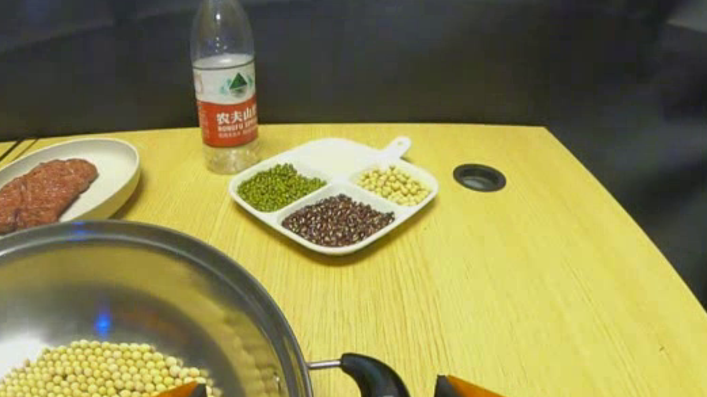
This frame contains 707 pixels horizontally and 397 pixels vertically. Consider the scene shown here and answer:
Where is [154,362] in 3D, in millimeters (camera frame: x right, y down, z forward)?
(-114, 108, 216)

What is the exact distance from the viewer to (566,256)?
0.330 meters

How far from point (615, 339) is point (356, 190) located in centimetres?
25.5

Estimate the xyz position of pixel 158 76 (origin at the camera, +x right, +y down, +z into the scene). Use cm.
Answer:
(-26.0, -19.1, 52.4)

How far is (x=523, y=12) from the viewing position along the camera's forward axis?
0.474 meters

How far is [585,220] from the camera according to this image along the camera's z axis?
1.232 ft

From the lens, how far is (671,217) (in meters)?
0.549

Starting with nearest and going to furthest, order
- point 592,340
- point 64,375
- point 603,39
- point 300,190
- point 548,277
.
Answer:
point 64,375
point 592,340
point 548,277
point 300,190
point 603,39

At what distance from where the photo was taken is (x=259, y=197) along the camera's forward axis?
0.383 meters

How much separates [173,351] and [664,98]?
673mm

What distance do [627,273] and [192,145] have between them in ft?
1.644

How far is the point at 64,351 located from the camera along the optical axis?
21.4 centimetres

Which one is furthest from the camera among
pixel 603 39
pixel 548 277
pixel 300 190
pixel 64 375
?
pixel 603 39

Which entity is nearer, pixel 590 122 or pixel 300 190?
pixel 300 190

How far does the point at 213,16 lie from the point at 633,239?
1.517 ft

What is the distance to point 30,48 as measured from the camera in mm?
469

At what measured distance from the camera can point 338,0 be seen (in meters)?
0.479

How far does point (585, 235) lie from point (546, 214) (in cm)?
4.5

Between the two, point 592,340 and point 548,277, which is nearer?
point 592,340

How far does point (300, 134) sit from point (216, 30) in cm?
19.6

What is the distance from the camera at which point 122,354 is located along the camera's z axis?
0.219 m

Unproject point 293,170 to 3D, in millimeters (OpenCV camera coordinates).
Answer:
(-59, -32, 426)
